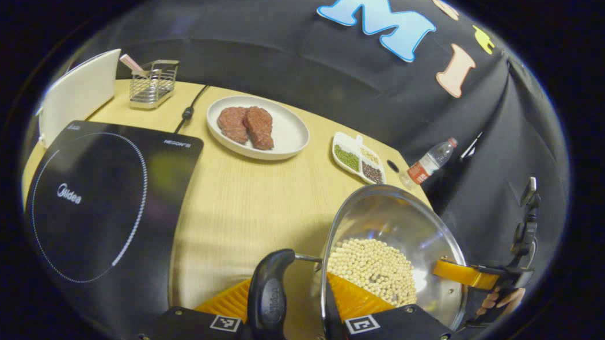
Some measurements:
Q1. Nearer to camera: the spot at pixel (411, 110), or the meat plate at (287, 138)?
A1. The meat plate at (287, 138)

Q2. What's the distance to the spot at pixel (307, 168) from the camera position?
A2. 0.339 m

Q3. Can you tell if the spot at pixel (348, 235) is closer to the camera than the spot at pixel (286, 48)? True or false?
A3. True

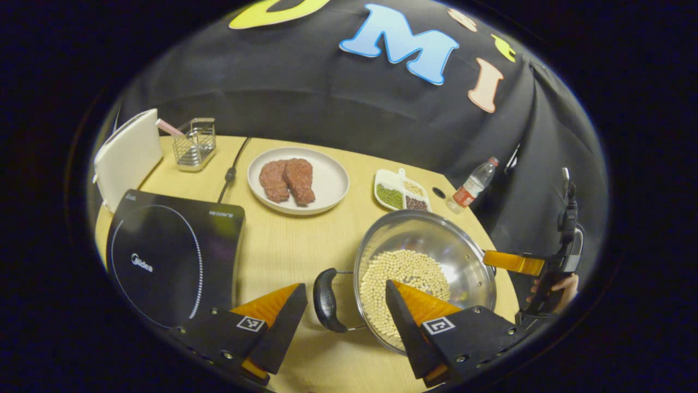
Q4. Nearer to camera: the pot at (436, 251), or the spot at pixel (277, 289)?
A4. The spot at pixel (277, 289)

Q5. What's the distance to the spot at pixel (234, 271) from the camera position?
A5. 0.142 m

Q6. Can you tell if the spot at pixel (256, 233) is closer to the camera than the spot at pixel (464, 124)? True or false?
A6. True

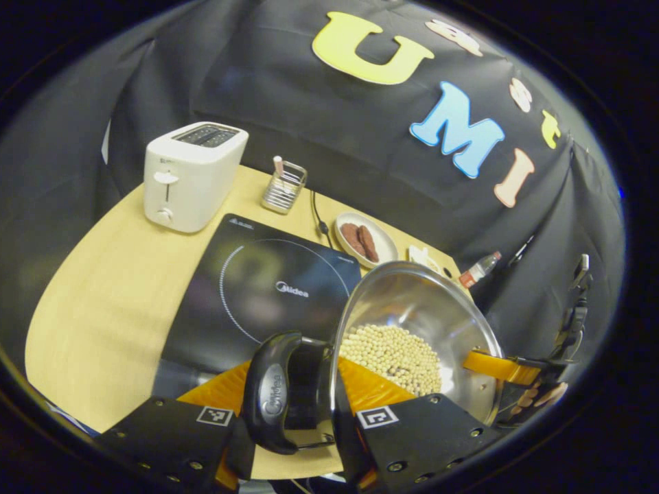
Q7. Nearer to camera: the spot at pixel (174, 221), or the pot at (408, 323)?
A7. The pot at (408, 323)

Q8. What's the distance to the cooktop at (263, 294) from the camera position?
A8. 0.278 m

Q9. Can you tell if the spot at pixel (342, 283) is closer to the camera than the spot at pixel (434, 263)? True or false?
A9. True

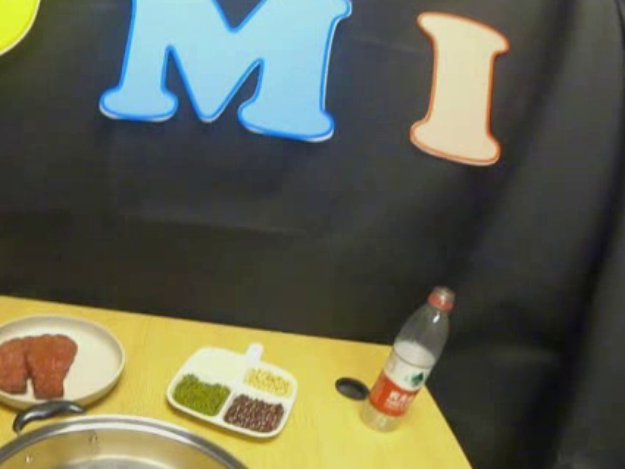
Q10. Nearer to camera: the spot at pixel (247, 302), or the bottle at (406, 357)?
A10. The bottle at (406, 357)

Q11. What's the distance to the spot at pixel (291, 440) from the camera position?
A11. 0.527 m

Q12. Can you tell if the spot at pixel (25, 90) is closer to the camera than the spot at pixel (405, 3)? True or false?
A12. True

